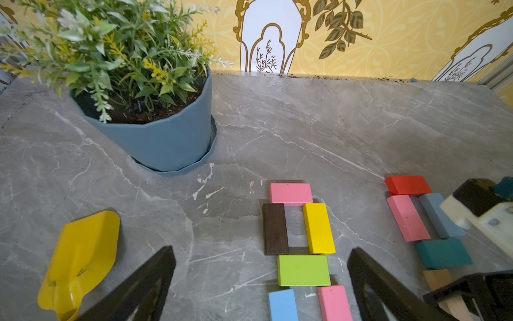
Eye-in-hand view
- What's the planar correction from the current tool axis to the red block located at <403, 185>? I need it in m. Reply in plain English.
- To line the gripper up with the red block located at <403, 185> in its own frame, it should move 0.233 meters to the right and 0.082 meters down.
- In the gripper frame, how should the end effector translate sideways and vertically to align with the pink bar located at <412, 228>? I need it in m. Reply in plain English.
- The in-plane displacement from the gripper axis to the pink bar located at <412, 228> amounts to 0.219 meters to the right and 0.114 meters down.
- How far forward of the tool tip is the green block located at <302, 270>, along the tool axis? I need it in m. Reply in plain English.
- Something like 0.069 meters.
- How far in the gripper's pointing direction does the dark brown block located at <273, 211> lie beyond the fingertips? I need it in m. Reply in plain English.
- Roughly 0.124 meters.
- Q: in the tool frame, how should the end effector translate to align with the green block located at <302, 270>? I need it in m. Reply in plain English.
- 0.052 meters to the right and 0.122 meters down in the gripper's frame.
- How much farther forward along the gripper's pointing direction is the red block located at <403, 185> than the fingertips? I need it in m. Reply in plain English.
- 0.172 meters along the approach axis.
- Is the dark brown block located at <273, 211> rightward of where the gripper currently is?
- Yep
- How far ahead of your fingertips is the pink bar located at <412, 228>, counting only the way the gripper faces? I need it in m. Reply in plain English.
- About 0.120 meters, forward only.
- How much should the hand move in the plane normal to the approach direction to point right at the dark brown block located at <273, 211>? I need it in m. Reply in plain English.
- The sideways and vertical offset from the gripper's axis to the dark brown block located at <273, 211> is 0.021 meters to the right and 0.087 meters down.
